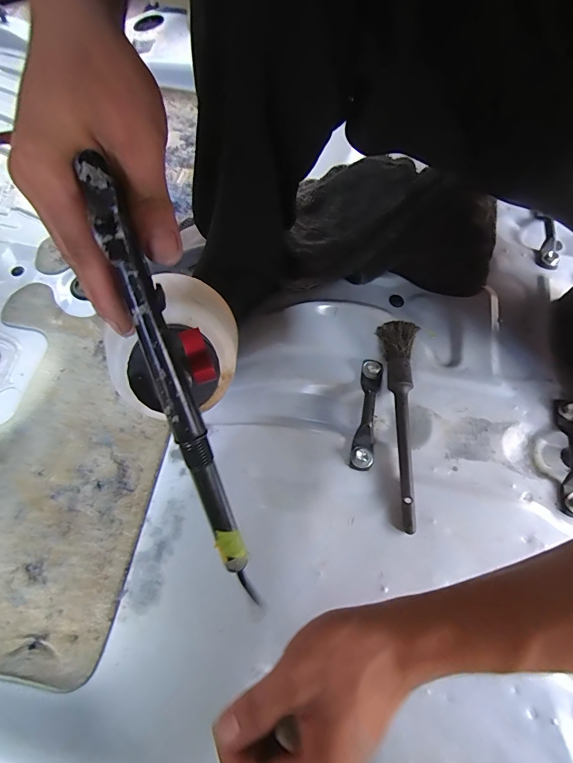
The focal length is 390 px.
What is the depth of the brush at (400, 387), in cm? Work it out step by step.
Opposite edges: (402, 320), (402, 529)
Real span parallel to the image plane ≈ 21.6 cm
Apparent span = 529 - 320 = 209 px
Depth = focal length · real span / apparent span = 390 · 21.6 / 209 = 40.3 cm
